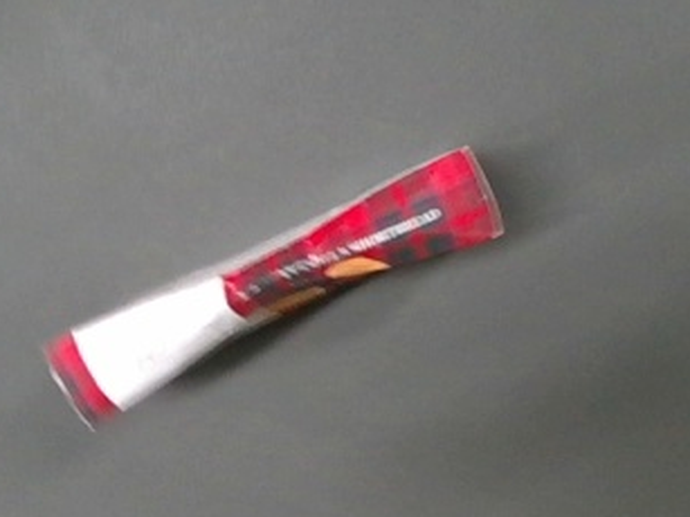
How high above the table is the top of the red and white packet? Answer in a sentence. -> It reaches 4.3 inches.
